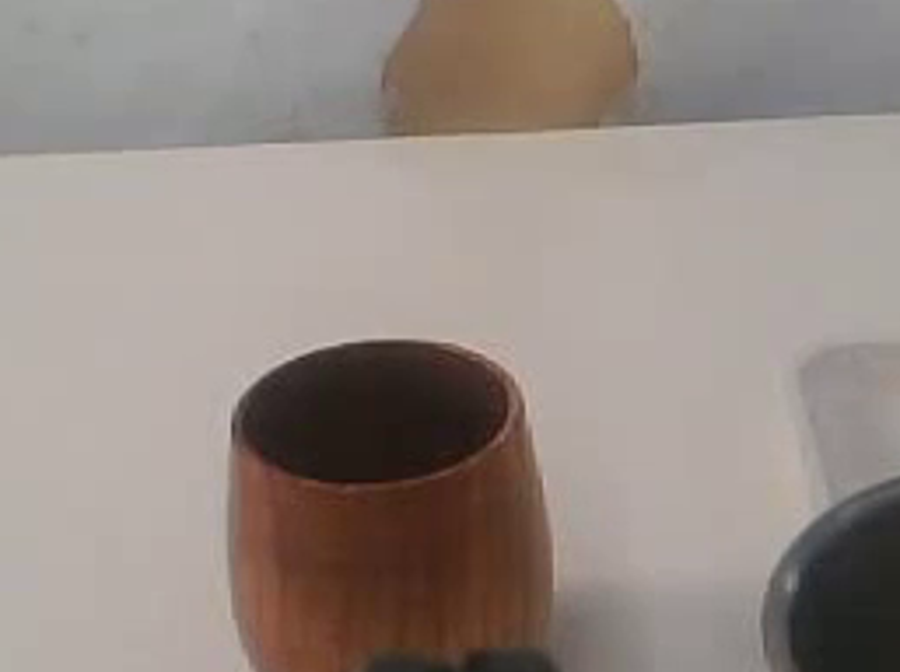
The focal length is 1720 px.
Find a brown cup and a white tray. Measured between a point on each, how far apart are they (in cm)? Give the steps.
Brown cup: pixel (386, 509), depth ≈ 35.3 cm
White tray: pixel (894, 411), depth ≈ 51.8 cm
Offset across the image ≈ 14.9 cm
Depth offset = 51.8 - 35.3 = 16.5 cm
Total distance = √(offset across the image² + depth offset²) = √(14.9² + 16.5²) = 22.2 cm
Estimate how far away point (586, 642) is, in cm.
43.2
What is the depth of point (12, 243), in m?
0.65
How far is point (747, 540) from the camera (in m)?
0.47
